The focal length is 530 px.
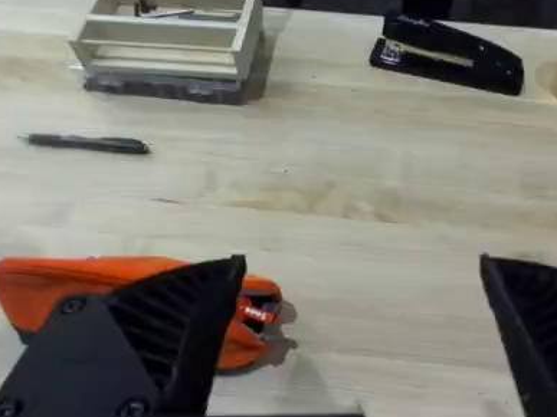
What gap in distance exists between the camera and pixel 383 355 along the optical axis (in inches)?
17.65

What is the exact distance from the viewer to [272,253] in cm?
51.5

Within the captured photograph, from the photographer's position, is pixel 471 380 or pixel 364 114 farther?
pixel 364 114

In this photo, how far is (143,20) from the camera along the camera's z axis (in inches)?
23.48

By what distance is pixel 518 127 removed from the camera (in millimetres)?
562

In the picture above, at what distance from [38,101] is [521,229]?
56.0cm

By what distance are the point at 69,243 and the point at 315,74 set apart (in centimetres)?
32.8

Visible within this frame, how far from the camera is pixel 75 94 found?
0.660 m

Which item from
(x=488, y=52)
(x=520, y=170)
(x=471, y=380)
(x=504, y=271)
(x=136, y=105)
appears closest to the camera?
(x=504, y=271)

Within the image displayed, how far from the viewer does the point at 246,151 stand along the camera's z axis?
585mm

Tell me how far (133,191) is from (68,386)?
46.7cm

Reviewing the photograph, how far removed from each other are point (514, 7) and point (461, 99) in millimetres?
1784

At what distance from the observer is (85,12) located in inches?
24.15

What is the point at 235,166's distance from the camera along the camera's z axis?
57.7 cm

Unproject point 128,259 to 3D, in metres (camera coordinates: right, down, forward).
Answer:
(-0.117, 0.041, 0.442)

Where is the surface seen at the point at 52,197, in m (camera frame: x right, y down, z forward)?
(-0.228, -0.011, 0.582)

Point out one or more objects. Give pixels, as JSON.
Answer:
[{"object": "bag", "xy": [65, 283]}]

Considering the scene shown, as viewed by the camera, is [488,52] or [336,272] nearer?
[336,272]
